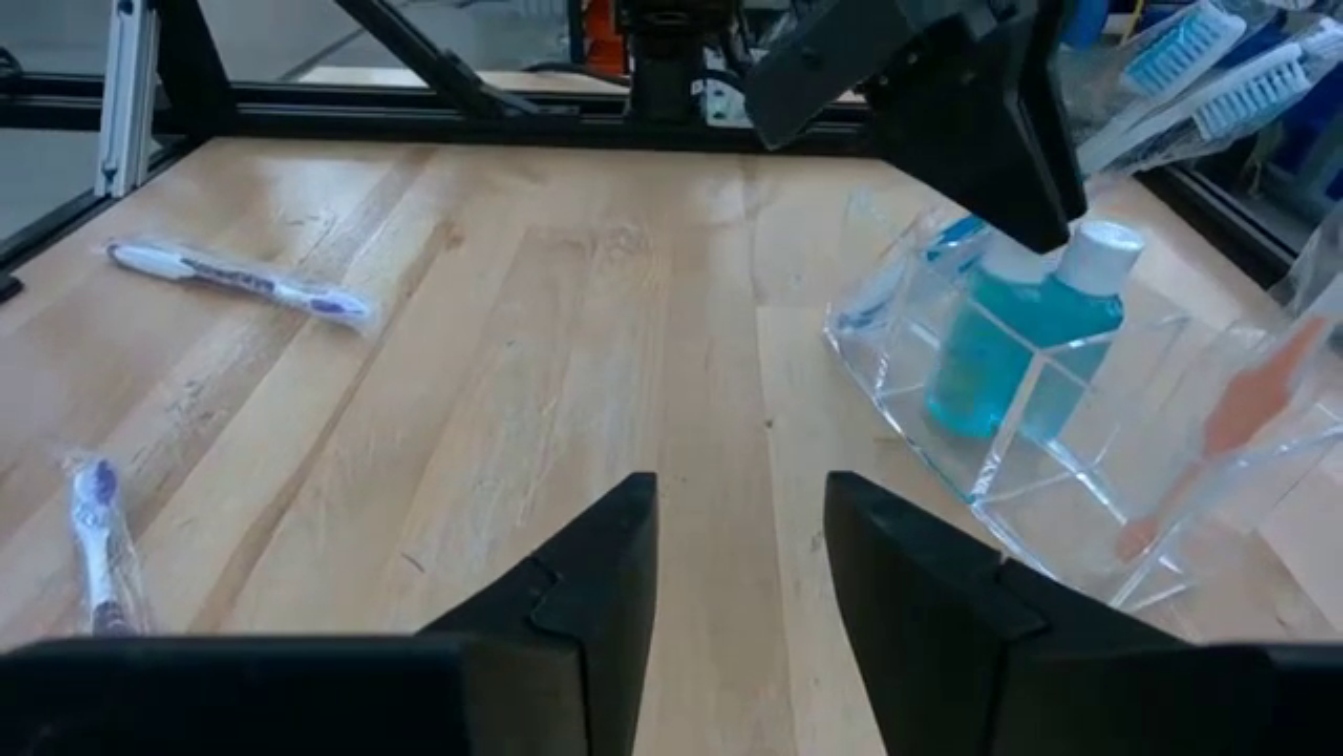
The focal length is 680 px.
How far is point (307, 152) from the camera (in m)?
0.512
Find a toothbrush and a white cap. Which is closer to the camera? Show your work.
Toothbrush: at (175, 263), depth ≈ 37.4 cm
White cap: at (1102, 250), depth ≈ 23.3 cm
Comparison: 23.3 < 37.4
Closer to the camera: white cap
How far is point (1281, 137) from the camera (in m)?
2.388
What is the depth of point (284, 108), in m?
0.540
